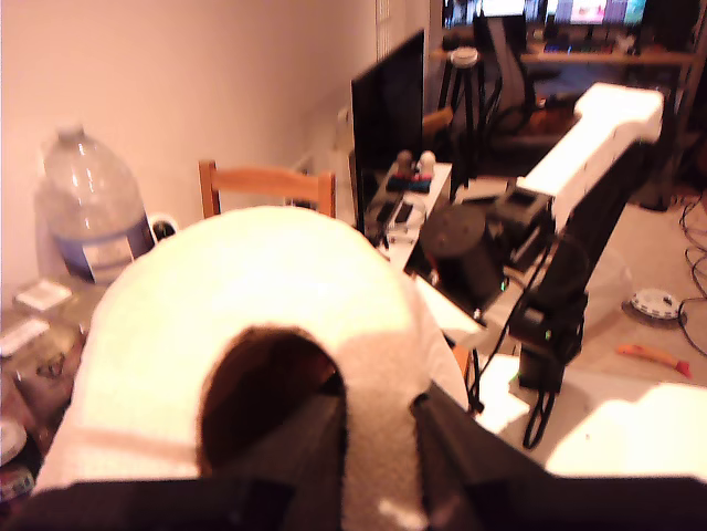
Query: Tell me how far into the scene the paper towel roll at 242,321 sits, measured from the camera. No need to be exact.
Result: 4 in
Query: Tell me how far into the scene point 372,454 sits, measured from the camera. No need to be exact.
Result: 4 in
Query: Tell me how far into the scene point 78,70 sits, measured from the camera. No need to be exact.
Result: 35 in
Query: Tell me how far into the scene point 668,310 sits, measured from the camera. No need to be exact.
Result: 75 in
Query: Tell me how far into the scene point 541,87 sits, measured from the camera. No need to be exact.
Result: 111 in
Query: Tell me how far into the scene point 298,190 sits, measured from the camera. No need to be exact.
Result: 43 in
